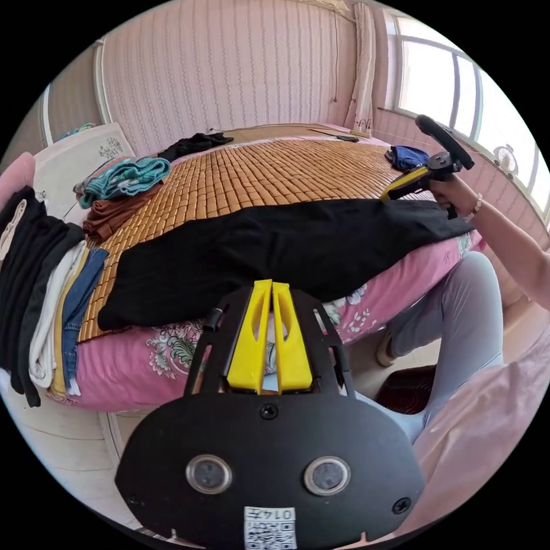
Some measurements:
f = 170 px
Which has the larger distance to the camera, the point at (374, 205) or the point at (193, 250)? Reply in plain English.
Of the point at (374, 205) and the point at (193, 250), the one sitting further away is the point at (374, 205).
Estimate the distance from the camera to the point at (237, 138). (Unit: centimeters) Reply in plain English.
Looking through the camera, the point at (237, 138) is about 106.6 centimetres away.
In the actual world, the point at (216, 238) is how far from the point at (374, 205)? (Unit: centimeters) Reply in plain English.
The actual distance between the point at (216, 238) and the point at (374, 205) is close to 36.8 centimetres.
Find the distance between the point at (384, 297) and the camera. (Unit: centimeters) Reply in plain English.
In this image, the depth of the point at (384, 297) is roughly 25.5 centimetres.
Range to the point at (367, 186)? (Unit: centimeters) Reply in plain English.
Measured from the camera, the point at (367, 186) is 46.6 centimetres away.
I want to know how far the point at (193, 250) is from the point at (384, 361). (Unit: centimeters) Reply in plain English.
The point at (193, 250) and the point at (384, 361) sit about 91.8 centimetres from each other.
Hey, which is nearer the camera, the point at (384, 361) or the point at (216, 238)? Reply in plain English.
Out of the point at (384, 361) and the point at (216, 238), closest to the camera is the point at (216, 238).
